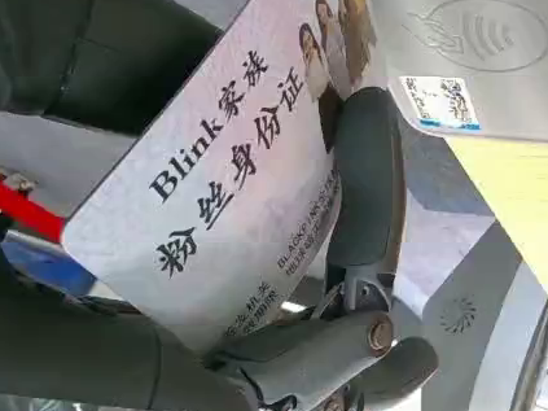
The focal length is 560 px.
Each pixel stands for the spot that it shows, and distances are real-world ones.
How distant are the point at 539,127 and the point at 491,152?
0.08 meters

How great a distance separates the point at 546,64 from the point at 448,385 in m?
1.19

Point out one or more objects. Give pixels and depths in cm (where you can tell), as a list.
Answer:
- card (216, 170)
- sensor (522, 12): 13.4 cm

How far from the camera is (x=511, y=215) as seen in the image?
0.28m

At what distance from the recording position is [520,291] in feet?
4.15

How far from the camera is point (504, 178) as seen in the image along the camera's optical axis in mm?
255

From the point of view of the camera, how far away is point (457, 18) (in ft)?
0.48

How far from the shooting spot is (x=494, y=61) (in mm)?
153

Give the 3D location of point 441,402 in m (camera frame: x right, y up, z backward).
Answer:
(0.366, -0.432, -1.192)

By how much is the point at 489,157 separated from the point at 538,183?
26mm

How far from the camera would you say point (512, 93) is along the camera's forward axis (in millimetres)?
159

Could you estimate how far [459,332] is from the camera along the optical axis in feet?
4.11

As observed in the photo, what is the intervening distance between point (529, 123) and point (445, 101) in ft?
0.09

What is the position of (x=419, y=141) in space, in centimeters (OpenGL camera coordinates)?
(45.4, 19.8, -171.2)

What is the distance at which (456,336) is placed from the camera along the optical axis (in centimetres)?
125.4
